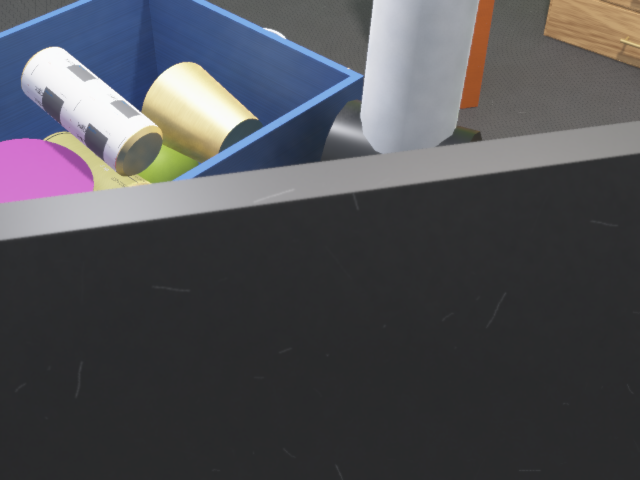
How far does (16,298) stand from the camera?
0.31 meters

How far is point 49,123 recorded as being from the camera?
3.020 ft

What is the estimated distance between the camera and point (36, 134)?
91.4cm

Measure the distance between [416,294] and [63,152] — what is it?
504mm

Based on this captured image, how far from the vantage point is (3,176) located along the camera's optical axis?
741 millimetres

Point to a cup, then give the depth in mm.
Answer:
(196, 113), 792 mm

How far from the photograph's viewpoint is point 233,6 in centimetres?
285.5

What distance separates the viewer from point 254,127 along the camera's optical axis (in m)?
0.81

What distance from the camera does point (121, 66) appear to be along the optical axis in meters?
0.96

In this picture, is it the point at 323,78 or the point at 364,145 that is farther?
the point at 323,78

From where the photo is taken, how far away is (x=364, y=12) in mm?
2838

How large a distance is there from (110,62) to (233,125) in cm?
23.6

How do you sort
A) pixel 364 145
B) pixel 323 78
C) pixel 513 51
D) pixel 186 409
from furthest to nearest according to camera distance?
1. pixel 513 51
2. pixel 323 78
3. pixel 364 145
4. pixel 186 409

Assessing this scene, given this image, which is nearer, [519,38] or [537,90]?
[537,90]

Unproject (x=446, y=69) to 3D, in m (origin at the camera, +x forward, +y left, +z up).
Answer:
(0.648, -0.093, 0.125)

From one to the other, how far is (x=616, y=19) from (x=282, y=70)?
198.4cm

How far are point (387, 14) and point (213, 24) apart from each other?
0.30 meters

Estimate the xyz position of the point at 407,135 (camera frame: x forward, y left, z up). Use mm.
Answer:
(673, -67, 80)
